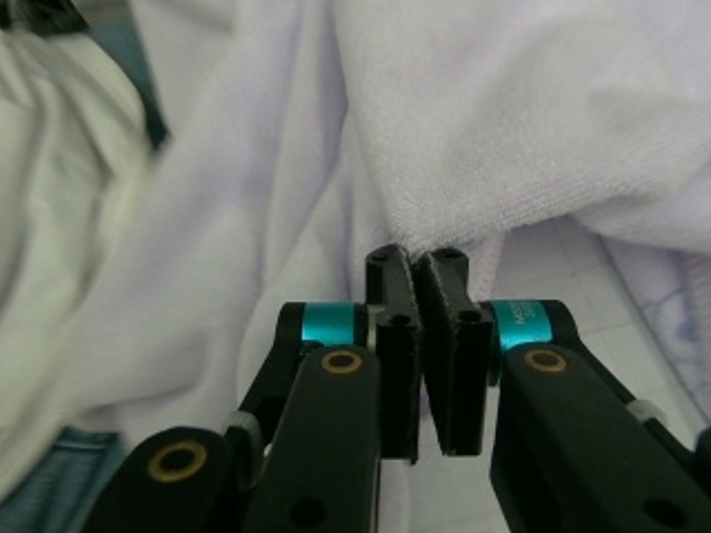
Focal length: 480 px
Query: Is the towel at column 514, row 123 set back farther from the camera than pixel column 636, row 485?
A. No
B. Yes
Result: B.
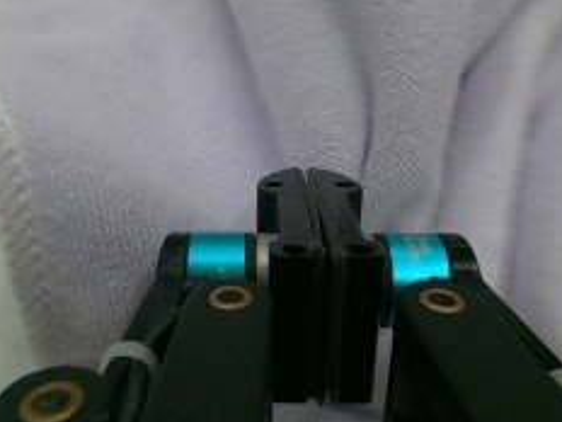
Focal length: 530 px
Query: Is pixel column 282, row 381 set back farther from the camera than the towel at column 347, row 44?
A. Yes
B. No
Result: B.
